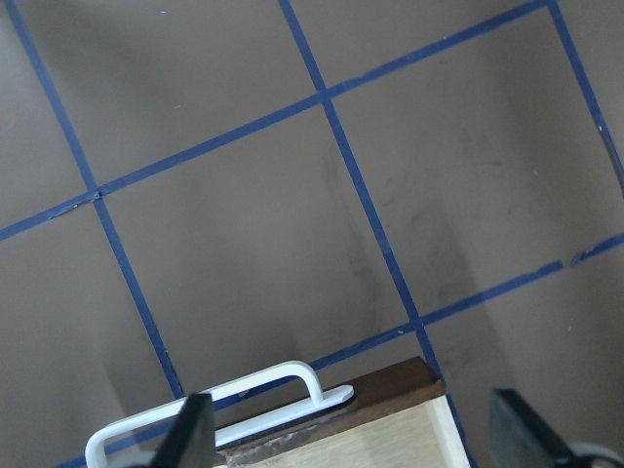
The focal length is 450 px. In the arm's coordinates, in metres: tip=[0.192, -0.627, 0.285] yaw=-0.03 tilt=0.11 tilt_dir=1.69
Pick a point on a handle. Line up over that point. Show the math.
Handle: at (319, 400)
Spot straight below the gripper: (331, 296)
Gap right in the image ≈ -0.011 m
Gap up in the image ≈ -0.050 m
Image right, in the arm's axes = (cos(yaw), sin(yaw)) = (cos(-0.03), sin(-0.03)) = (1.000, -0.030)
Image up, in the arm's axes = (-sin(yaw), cos(yaw)) = (0.030, 1.000)
Move = gap right * image right + gap up * image up = -0.011 * (1.000, -0.030) + (-0.050) * (0.030, 1.000) = (-0.012, -0.050) m
Target = tip + move = (0.192, -0.627) + (-0.012, -0.050) = (0.180, -0.677) m
Length of the move = sqrt((-0.012)^2 + (-0.050)^2) = 0.051 m
Lined up to begin with (within 0.02 m)? 0.051 >= 0.02, so no
